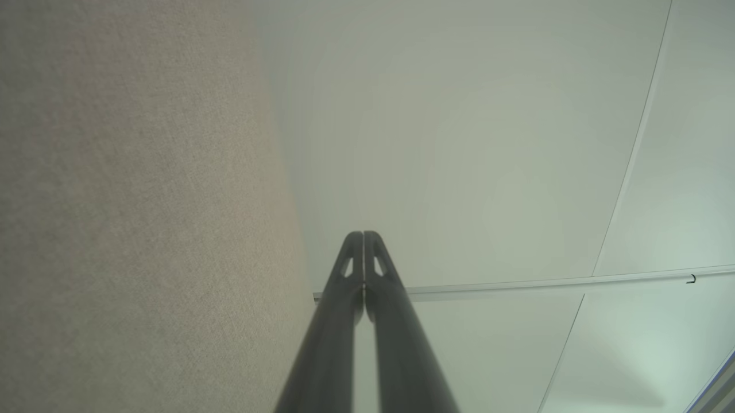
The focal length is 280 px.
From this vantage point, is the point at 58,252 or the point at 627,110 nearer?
the point at 58,252

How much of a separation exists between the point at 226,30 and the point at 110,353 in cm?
36.3

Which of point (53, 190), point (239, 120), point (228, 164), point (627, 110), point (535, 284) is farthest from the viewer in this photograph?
point (535, 284)

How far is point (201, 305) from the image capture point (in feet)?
0.888

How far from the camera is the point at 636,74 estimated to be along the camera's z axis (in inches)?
20.71

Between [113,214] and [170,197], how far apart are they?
0.055 metres

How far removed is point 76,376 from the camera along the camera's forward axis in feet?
0.506

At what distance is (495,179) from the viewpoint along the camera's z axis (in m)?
0.596

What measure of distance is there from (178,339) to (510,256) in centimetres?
67.1

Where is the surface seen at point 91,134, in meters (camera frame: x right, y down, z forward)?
(-0.169, -0.052, 0.165)

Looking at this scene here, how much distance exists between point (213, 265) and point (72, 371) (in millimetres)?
146

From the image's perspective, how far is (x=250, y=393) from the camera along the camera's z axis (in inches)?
14.39

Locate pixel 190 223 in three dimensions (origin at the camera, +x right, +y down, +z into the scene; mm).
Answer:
(-162, 5, 257)

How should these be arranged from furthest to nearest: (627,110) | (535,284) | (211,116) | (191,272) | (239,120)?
(535,284), (627,110), (239,120), (211,116), (191,272)

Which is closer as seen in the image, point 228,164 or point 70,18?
point 70,18

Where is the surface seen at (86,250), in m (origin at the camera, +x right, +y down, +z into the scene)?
(-0.168, 0.019, 0.162)

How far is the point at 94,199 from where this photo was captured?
16.7 cm

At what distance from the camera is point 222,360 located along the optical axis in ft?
0.986

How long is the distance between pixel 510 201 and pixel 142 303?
641 millimetres

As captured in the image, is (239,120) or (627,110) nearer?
(239,120)

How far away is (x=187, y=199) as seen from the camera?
255mm

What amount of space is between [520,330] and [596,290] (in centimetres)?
21.8

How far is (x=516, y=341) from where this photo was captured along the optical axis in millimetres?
796
